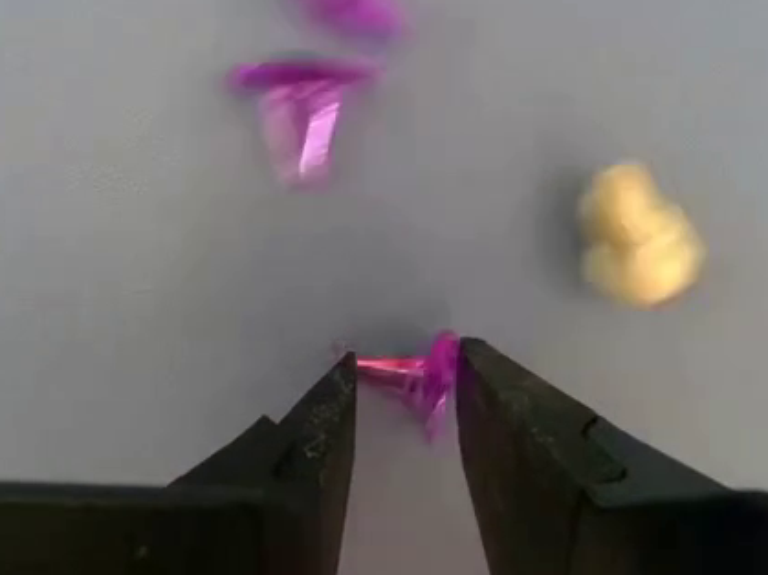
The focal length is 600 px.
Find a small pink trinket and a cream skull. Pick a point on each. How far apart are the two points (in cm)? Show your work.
Small pink trinket: at (411, 376), depth ≈ 10.9 cm
Cream skull: at (636, 231), depth ≈ 9.9 cm
Offset in the image plane ≈ 4.5 cm
Depth offset = 10.9 - 9.9 = 1.0 cm
Straight-line distance = √(offset in the image plane² + depth offset²) = √(4.5² + 1.0²) = 4.6 cm
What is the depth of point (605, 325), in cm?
11.4
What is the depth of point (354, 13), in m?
0.10
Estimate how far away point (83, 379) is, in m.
0.10
